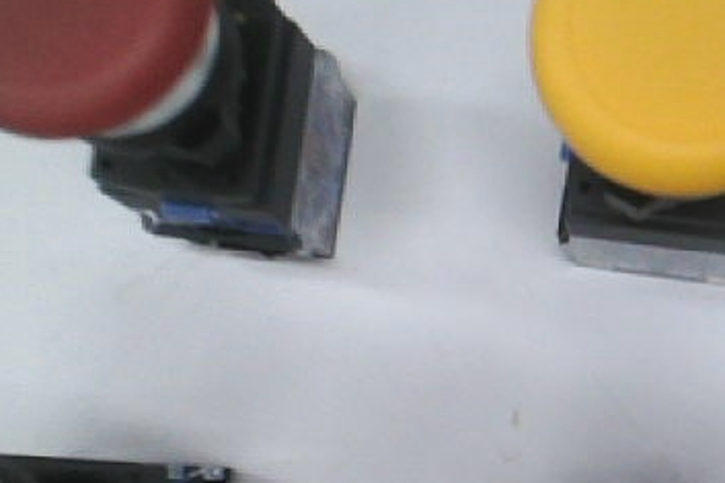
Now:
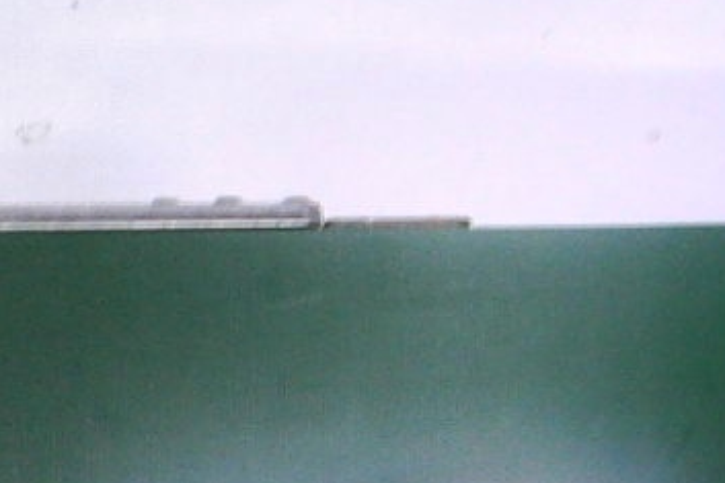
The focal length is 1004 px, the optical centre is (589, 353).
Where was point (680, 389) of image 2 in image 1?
out of view
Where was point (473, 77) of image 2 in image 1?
out of view
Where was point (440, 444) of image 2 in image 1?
out of view
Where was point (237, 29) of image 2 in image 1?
out of view
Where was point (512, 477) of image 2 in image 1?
out of view
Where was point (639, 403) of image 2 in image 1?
out of view
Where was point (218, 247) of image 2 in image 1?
out of view
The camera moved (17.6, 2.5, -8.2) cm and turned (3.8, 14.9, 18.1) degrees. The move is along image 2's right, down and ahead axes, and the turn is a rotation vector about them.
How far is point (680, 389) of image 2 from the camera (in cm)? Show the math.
Same point in image 1: out of view, so can't triangulate
Estimated depth ≈ 23.0 cm
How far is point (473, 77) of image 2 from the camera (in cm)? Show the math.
Same point in image 1: out of view, so can't triangulate
Estimated depth ≈ 31.1 cm
